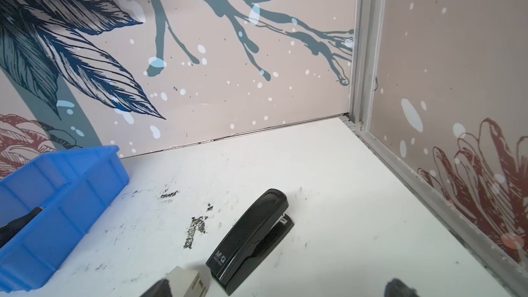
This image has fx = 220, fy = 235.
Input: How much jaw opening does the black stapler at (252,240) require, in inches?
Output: 1.9 in.
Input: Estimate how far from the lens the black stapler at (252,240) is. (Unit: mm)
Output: 209 mm.
